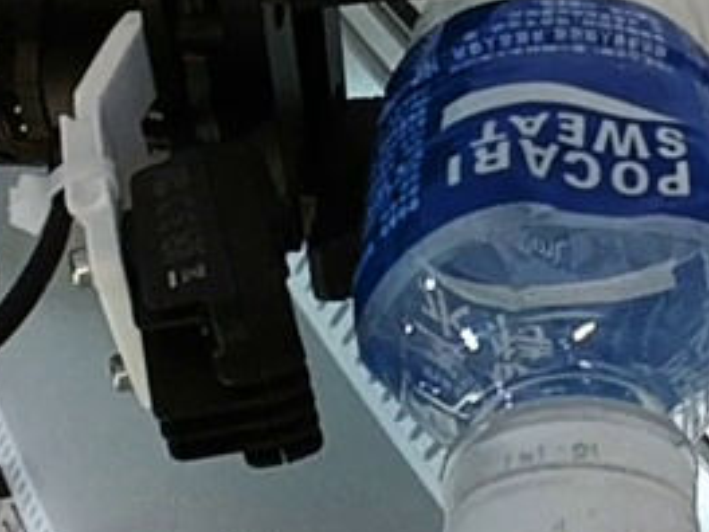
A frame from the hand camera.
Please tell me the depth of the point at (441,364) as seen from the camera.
0.123 meters.

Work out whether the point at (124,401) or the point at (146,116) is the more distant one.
The point at (124,401).

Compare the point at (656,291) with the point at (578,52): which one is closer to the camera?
The point at (656,291).

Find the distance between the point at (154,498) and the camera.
0.550 meters.

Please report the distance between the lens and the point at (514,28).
0.143 meters.

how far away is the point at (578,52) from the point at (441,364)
0.053 meters.

